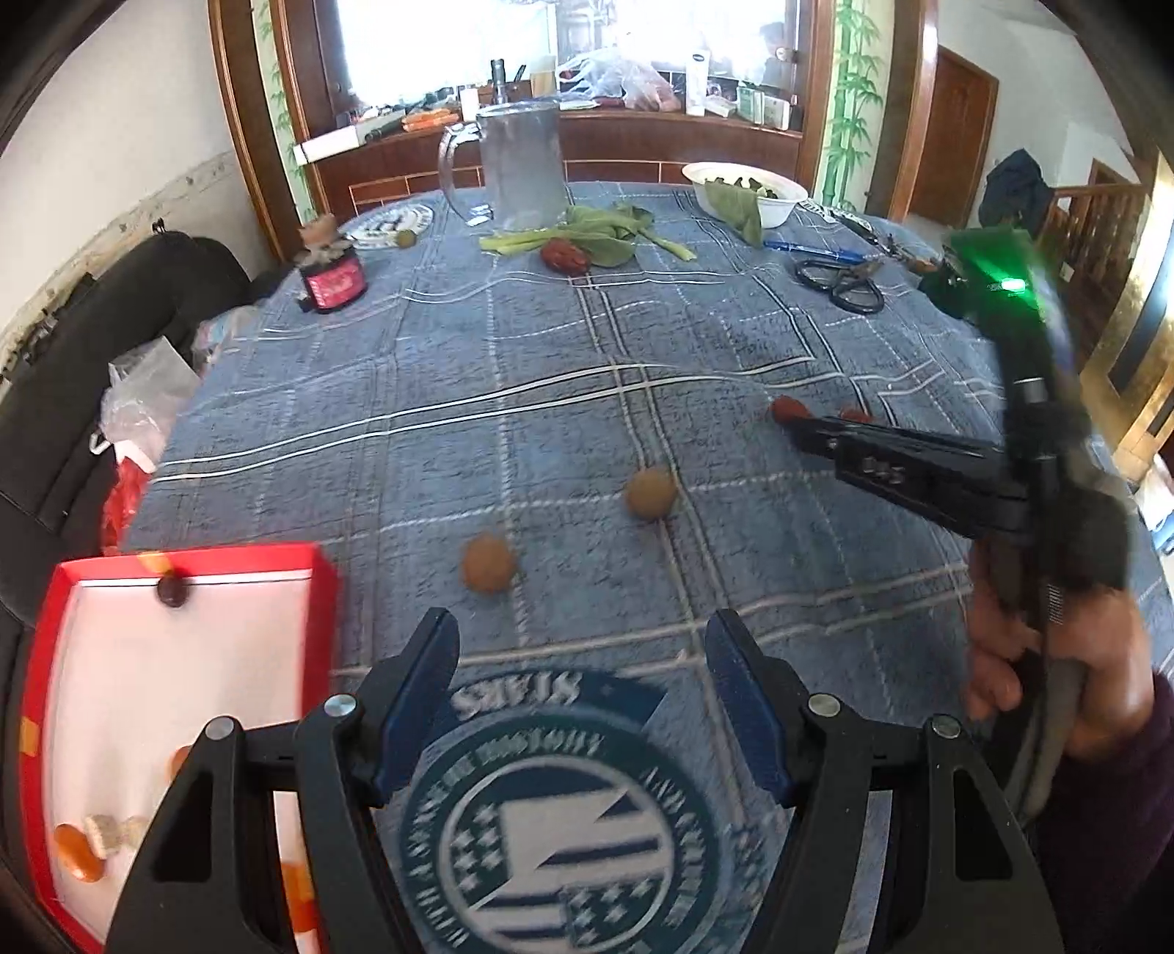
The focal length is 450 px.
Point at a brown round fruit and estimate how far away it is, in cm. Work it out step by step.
Location: (650, 494)
Edge pixels: (638, 516), (662, 469)
Span in the image = √((662 − 638)² + (516 − 469)²) = 53 px
True span ≈ 2.5 cm
Depth = focal length × true span / span in the image = 450 × 2.5 / 53 = 21.2 cm
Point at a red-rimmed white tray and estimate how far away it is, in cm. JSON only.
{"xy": [266, 610], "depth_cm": 17.8}
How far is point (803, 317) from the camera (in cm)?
29.5
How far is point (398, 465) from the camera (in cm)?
23.4
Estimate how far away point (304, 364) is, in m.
0.301
